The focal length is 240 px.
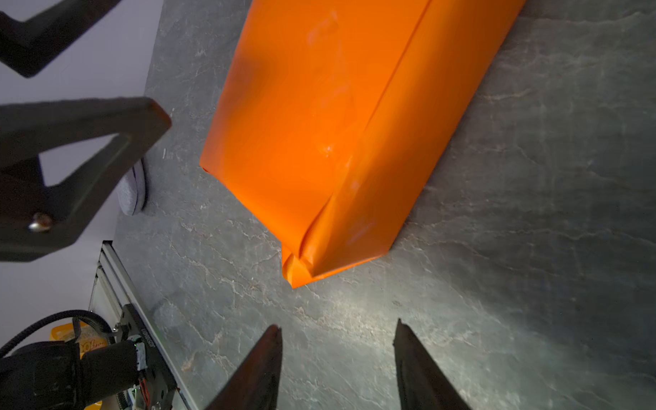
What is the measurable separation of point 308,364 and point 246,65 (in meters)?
0.215

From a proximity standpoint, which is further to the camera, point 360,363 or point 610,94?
point 360,363

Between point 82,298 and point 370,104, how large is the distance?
798mm

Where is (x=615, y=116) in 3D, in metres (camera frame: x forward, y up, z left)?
(0.107, 0.039, -0.136)

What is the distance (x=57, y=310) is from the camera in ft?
1.827

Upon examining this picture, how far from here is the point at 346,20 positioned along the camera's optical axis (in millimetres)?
106

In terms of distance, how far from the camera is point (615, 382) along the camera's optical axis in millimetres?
102

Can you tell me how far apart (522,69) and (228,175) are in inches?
7.08

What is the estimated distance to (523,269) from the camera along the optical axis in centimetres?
12.4

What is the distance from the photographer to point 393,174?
0.373ft

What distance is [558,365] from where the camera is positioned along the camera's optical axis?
0.372 feet

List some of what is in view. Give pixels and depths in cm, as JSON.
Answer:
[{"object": "paper", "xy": [325, 116], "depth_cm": 10.8}]

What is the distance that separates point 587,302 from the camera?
0.109 meters

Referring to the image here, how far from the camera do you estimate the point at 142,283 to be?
16.65 inches

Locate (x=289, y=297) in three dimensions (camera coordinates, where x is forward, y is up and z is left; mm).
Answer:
(220, -78, 34)

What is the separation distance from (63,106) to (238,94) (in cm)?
8.5

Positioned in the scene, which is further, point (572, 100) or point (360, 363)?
point (360, 363)

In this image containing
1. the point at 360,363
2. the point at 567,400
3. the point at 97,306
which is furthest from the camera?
the point at 97,306
